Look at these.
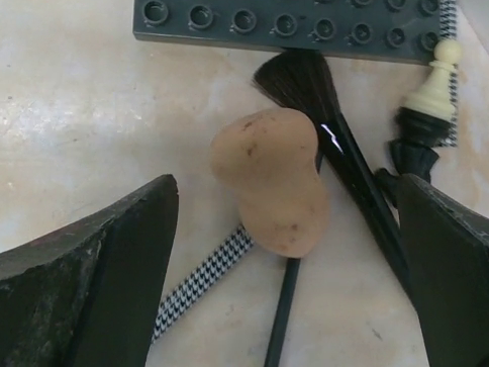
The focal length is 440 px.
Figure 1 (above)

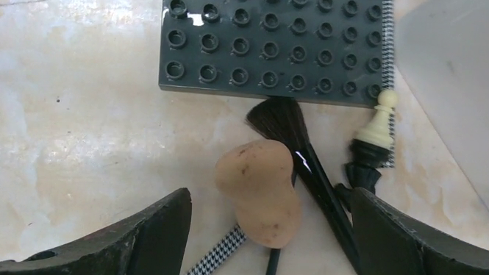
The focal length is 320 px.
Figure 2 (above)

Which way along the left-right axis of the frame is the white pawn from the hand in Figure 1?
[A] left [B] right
B
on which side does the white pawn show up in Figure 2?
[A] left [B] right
B
